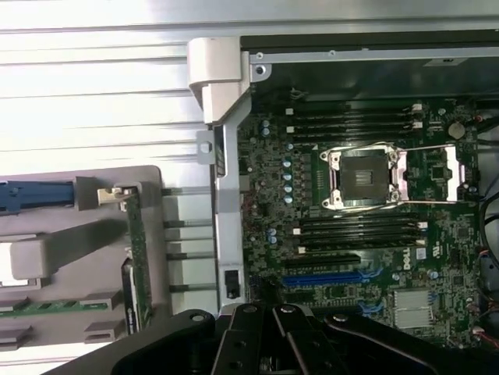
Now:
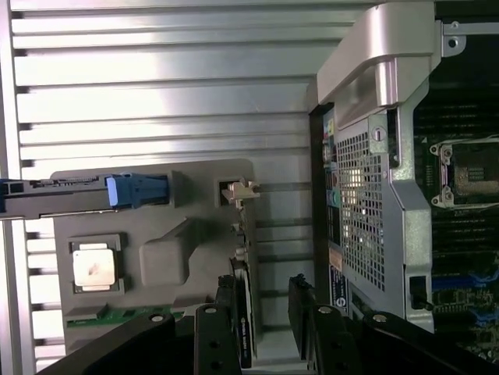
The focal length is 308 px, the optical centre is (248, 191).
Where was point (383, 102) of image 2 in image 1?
[205, 121]
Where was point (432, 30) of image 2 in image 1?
[238, 60]
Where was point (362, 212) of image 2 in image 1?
hidden
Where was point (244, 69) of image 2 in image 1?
[152, 84]
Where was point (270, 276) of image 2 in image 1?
[178, 273]
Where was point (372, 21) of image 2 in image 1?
[189, 52]
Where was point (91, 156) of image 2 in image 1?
[14, 164]
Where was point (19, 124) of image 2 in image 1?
out of view
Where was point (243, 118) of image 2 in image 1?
[152, 128]
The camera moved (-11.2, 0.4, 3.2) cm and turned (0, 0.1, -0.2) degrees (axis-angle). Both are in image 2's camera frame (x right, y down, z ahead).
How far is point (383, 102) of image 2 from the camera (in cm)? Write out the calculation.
Same point in image 1: (205, 121)
Lens distortion: small
With the camera's turn undone = (205, 121) rotated by (0, -0.1, 0.2) degrees = (205, 121)
Disparity in x = 205 − 383 = -178 px
Pixels from centre = 205 − 248 = -43 px
Depth = (focal length × move right − pixels from centre × move ahead) / disparity = (308 × (-11.2) − (-43) × 3.2) / (-178) = (-3449.6 − (-137.6)) / (-178) = -3312 / (-178) = 18.6 cm
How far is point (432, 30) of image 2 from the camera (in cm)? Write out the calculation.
Same point in image 1: (238, 60)
Lens distortion: small
With the camera's turn undone = (238, 60) rotated by (0, -0.1, 0.2) degrees = (238, 60)
Disparity in x = 238 − 432 = -194 px
Pixels from centre = 238 − 248 = -10 px
Depth = (focal length × move right − pixels from centre × move ahead) / disparity = (308 × (-11.2) − (-10) × 3.2) / (-194) = (-3449.6 − (-32)) / (-194) = -3417.6 / (-194) = 17.6 cm
